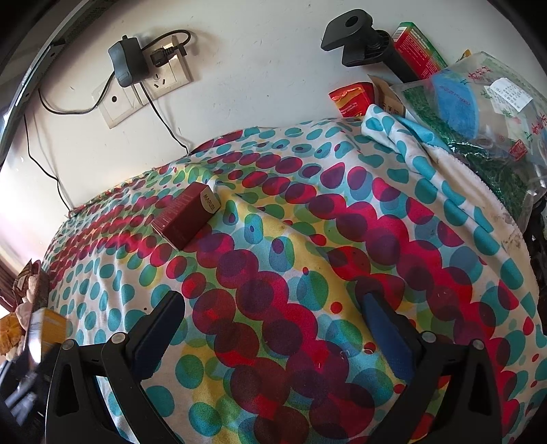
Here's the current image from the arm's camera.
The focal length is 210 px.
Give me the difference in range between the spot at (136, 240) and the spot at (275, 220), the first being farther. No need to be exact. 2 in
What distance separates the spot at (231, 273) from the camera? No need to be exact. 6 in
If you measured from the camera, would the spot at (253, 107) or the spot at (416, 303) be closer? the spot at (416, 303)
